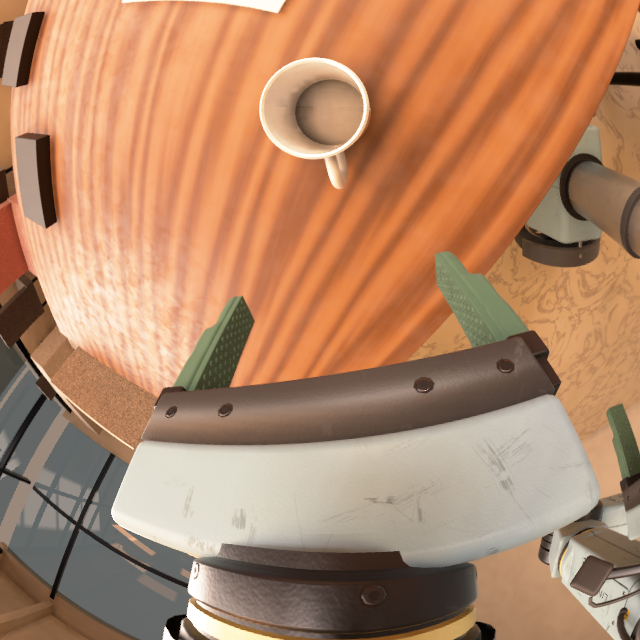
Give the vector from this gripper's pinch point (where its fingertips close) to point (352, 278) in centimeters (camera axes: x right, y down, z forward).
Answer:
(3.5, -4.0, 22.2)

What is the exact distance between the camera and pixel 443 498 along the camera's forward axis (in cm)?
3.5

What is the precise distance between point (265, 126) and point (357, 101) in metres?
0.113

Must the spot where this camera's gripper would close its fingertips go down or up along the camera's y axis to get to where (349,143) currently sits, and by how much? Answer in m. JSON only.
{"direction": "up", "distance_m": 0.122}

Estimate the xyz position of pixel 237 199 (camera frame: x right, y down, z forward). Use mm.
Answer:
(-110, -160, 328)

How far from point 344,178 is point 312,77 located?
114 millimetres

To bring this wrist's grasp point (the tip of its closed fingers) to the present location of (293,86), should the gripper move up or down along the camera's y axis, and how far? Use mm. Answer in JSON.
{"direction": "up", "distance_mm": 205}

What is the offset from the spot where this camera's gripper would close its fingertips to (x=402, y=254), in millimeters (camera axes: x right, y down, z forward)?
(96, -67, 182)

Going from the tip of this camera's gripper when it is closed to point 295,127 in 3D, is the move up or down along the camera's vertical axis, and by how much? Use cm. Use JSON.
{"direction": "up", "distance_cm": 18.7}

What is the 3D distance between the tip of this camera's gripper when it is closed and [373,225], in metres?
0.200

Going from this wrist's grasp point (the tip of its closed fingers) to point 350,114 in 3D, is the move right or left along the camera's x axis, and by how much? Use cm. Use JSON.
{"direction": "right", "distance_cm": 2.2}

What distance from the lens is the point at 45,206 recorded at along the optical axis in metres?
0.349

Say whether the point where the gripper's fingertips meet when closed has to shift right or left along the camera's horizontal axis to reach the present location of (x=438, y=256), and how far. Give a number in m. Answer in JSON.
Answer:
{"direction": "right", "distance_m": 0.051}

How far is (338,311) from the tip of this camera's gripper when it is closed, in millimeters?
266

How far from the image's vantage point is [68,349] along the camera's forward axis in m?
1.330

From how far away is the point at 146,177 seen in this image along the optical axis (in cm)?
32.0

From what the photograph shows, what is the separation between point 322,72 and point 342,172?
108 millimetres

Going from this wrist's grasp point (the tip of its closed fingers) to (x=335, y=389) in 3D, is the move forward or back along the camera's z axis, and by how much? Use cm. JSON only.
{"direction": "back", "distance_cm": 8.8}

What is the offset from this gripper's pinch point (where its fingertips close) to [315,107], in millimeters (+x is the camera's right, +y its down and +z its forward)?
(-15, -210, 80)

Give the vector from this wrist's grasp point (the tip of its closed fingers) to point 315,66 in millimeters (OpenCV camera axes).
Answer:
(-14, -192, 5)
